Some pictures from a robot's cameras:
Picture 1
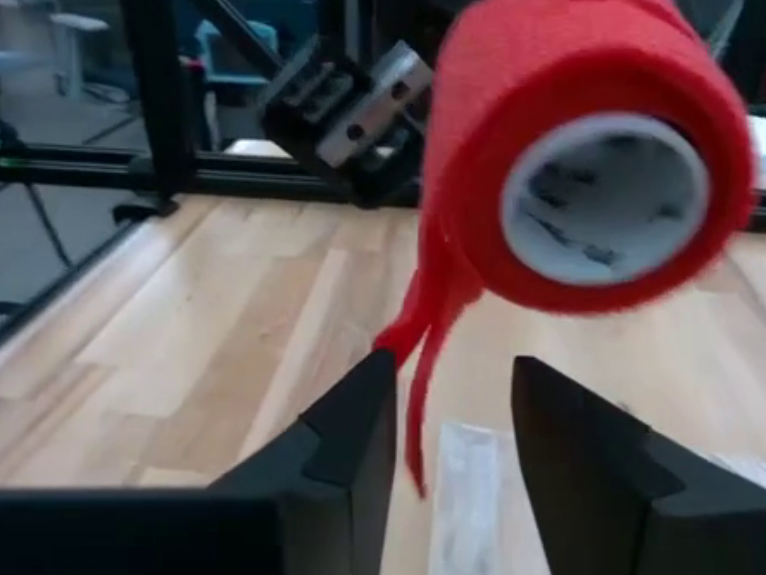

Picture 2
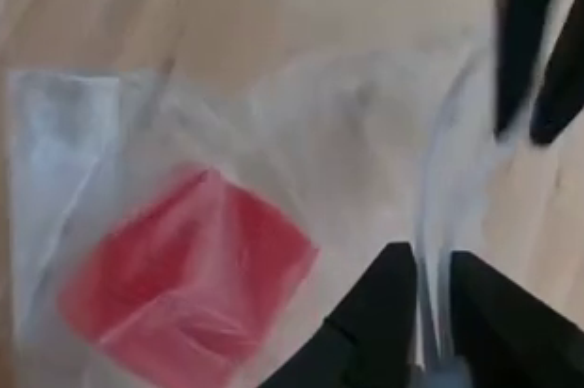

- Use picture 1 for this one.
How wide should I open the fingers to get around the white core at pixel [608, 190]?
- About 3.0 centimeters.
